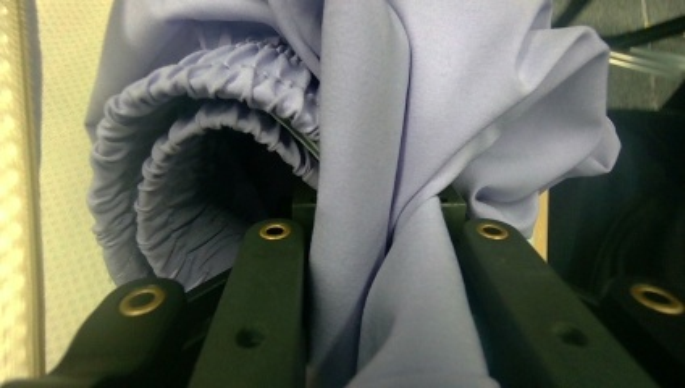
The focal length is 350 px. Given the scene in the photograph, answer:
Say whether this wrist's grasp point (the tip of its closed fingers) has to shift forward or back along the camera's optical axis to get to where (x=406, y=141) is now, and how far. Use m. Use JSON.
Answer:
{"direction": "back", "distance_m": 0.029}

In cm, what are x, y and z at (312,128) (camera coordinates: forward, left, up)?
(8.4, 0.7, 1.6)

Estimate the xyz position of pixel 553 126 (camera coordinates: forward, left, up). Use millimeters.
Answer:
(99, -60, 19)

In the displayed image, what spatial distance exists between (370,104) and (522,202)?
6.6 cm

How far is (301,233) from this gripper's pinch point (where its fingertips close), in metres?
0.034

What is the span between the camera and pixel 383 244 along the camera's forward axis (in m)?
0.077

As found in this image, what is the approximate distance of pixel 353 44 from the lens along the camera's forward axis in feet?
0.216

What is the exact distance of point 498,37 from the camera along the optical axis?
0.259ft

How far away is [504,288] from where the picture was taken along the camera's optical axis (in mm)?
59

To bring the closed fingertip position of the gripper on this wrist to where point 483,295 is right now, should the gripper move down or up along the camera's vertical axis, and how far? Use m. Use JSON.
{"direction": "down", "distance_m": 0.023}

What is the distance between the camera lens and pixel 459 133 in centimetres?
7.8

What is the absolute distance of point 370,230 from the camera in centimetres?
7.2

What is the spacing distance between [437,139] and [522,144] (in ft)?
0.120

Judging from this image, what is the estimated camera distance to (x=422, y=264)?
0.066m

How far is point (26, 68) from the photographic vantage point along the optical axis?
7.54 inches

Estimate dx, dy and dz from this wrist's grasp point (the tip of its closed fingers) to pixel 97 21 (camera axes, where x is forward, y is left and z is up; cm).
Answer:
(10.2, 15.3, 10.0)

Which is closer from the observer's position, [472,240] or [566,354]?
[566,354]

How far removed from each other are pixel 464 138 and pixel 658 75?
143.0cm

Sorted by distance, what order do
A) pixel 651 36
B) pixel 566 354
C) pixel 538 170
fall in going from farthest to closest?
pixel 651 36, pixel 538 170, pixel 566 354

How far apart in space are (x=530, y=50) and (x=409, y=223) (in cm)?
5.2

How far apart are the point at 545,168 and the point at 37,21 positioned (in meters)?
0.273

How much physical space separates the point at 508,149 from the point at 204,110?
0.083 m

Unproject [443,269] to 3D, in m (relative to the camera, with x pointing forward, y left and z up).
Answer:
(0.065, -0.019, -0.014)

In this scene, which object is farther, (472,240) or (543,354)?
(472,240)

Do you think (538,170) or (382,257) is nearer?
(382,257)

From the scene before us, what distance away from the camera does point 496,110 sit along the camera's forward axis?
7.9cm

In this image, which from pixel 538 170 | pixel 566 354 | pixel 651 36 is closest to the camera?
pixel 566 354
